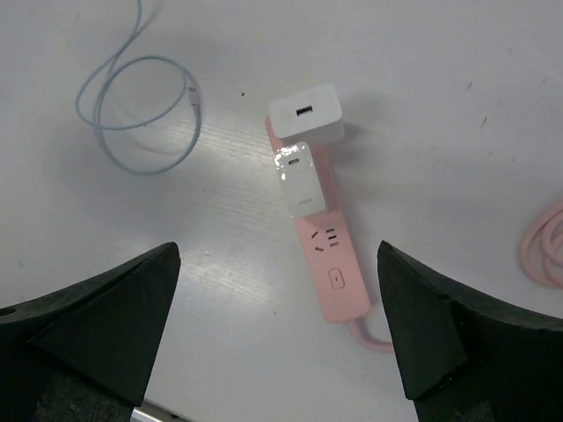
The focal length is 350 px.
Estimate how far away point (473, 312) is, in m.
0.077
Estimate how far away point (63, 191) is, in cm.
39.8
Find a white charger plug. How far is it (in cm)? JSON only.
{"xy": [308, 116], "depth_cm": 26.3}
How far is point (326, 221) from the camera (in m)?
0.312
